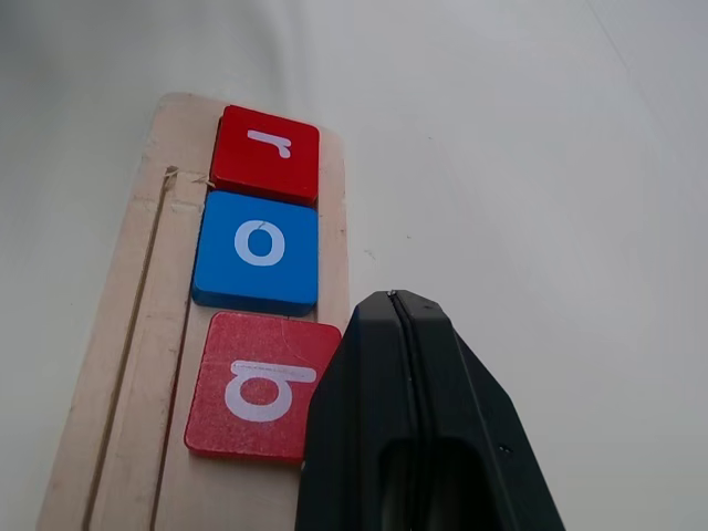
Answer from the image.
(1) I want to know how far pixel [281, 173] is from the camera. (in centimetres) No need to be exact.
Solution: 13 centimetres
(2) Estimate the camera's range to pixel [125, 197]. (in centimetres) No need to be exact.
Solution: 13 centimetres
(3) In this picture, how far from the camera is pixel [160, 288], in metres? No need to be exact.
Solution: 0.11 metres
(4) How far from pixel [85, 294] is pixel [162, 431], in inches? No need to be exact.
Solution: 2 inches
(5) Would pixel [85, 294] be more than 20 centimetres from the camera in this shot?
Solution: no
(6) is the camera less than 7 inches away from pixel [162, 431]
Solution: yes
